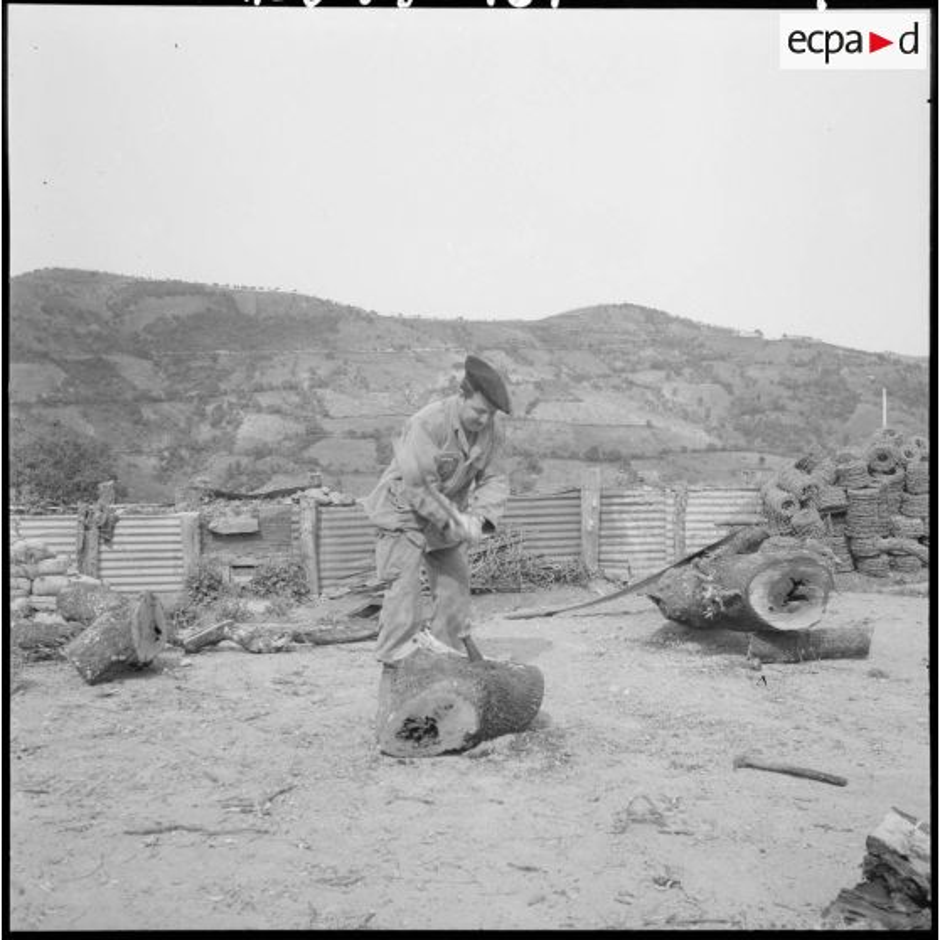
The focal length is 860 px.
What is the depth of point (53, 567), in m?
8.352
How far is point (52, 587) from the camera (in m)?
8.188
